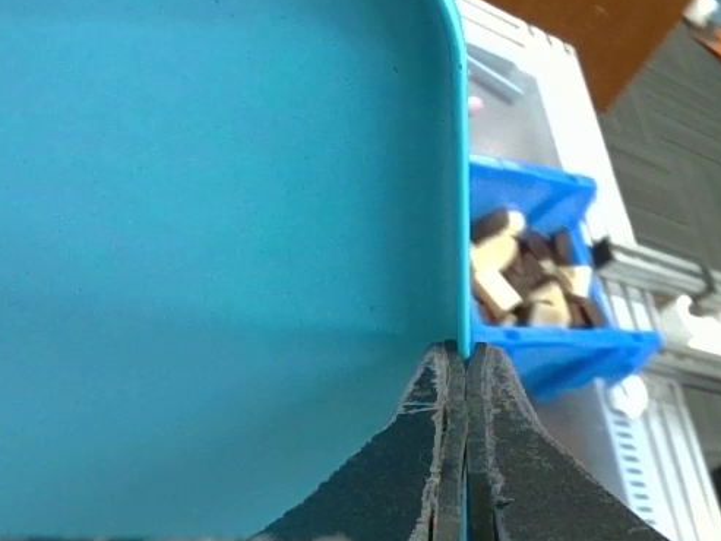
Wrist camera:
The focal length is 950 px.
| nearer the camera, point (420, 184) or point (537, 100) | Point (420, 184). |
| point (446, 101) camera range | 13.4 centimetres. |
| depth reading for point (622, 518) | 7.8 centimetres. |
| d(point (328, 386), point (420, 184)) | 3.6 centimetres. |
